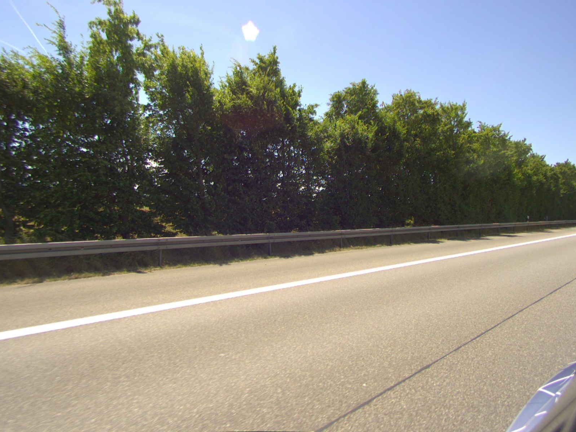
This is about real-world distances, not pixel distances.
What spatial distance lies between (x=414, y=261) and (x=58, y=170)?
11119 millimetres

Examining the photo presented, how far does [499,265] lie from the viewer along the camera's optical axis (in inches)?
402

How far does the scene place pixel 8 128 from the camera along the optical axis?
937cm

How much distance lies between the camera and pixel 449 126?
2909 cm

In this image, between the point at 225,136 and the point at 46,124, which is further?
the point at 225,136

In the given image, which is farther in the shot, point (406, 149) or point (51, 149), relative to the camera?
point (406, 149)

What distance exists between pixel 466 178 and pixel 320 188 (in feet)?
61.0

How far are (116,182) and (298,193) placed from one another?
8496 millimetres

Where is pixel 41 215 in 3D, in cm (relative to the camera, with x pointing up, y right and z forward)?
(1, -690, 956)

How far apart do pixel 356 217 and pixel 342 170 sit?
2.76 metres

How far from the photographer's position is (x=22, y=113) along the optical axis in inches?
375

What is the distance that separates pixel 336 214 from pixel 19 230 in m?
13.4

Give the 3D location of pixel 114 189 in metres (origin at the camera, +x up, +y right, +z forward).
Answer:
(0.82, -5.69, 11.33)

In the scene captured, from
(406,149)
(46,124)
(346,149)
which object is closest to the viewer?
(46,124)

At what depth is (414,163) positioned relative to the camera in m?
24.2

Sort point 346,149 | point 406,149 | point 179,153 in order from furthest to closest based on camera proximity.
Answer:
1. point 406,149
2. point 346,149
3. point 179,153

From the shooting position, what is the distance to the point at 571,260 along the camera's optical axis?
1178 centimetres

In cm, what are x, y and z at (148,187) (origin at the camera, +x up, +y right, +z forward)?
(94, -486, 1210)

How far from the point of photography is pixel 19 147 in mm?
10205

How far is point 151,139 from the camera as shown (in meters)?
12.7

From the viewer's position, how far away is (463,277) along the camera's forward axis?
8364 mm

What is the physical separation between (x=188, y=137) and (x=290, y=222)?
19.5 ft

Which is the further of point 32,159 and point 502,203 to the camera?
point 502,203
